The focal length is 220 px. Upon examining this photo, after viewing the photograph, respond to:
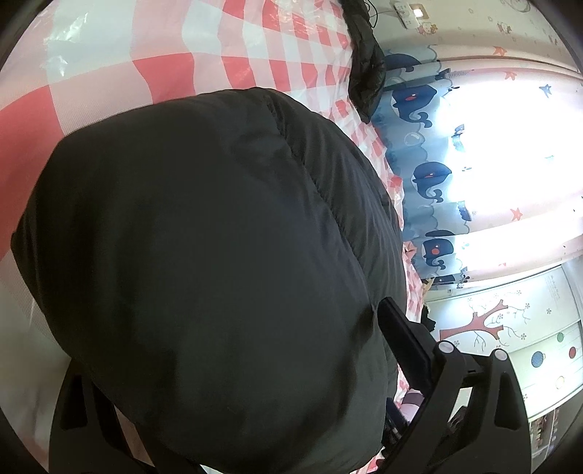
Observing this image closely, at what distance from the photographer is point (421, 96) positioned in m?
0.71

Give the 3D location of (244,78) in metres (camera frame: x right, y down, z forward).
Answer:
(-0.050, -0.171, 0.198)

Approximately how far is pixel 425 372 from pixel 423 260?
59.13 inches

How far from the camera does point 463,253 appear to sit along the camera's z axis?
1.13 meters

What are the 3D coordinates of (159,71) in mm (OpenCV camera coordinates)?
(-82, -103, 93)

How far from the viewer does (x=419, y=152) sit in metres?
0.89

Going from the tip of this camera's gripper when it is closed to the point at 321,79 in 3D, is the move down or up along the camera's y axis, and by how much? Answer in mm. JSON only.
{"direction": "up", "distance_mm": 367}

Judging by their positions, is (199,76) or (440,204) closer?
(199,76)

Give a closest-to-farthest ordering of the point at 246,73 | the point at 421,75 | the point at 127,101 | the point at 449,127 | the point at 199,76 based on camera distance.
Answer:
1. the point at 127,101
2. the point at 199,76
3. the point at 246,73
4. the point at 421,75
5. the point at 449,127

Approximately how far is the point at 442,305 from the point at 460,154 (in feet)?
4.24

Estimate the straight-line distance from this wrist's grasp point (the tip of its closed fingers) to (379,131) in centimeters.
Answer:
101.9

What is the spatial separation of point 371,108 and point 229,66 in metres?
0.73

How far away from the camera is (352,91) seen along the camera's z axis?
26.29 inches

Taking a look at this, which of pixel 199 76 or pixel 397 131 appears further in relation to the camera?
pixel 397 131

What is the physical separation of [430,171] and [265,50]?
101.7cm

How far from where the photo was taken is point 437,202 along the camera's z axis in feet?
3.31

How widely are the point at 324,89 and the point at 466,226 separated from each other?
115.2cm

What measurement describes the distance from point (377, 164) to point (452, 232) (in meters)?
0.75

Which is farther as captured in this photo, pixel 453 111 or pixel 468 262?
pixel 468 262

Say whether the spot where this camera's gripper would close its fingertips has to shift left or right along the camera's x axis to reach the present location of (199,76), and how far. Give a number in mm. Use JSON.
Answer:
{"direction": "left", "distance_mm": 72}

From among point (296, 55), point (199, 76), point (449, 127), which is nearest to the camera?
point (199, 76)

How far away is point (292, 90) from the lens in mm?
309

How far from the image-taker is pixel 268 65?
23.6 centimetres

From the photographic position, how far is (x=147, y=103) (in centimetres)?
9.4

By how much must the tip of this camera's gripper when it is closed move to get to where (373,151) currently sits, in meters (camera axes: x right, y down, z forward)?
(0.304, -0.343, 0.609)

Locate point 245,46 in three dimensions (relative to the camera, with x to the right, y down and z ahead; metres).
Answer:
(-0.051, -0.213, 0.181)

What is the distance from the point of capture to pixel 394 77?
2.269ft
